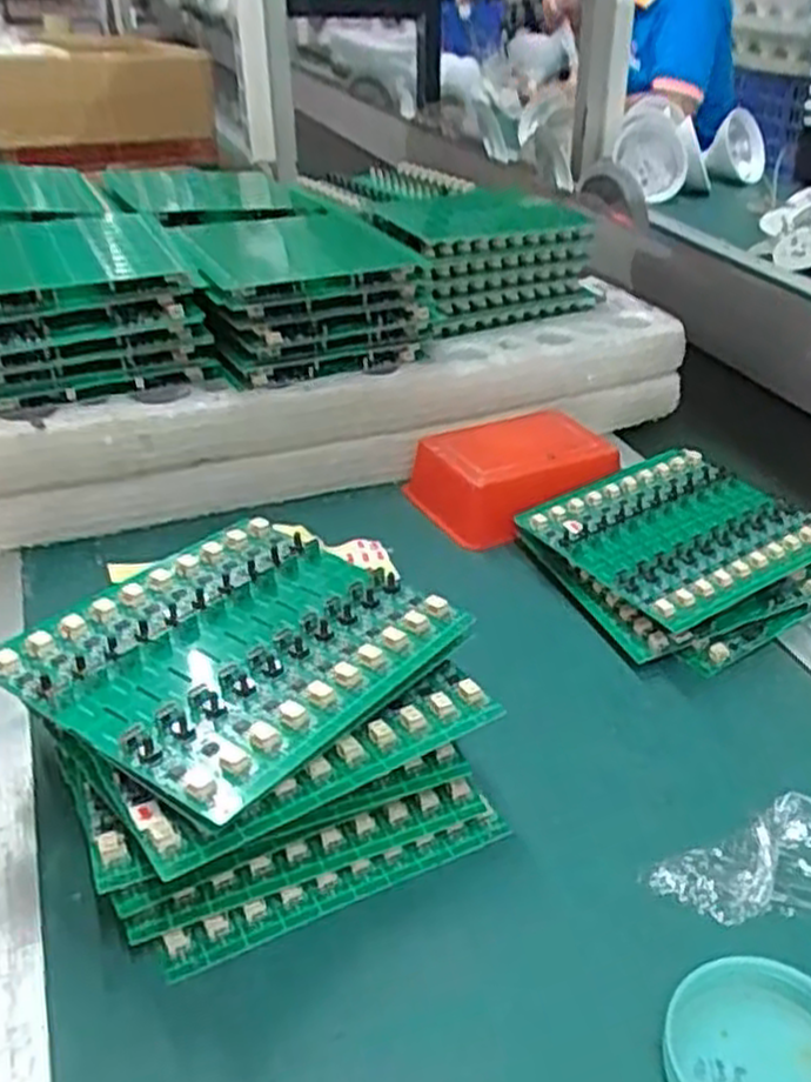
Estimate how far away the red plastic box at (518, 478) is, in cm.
60.6
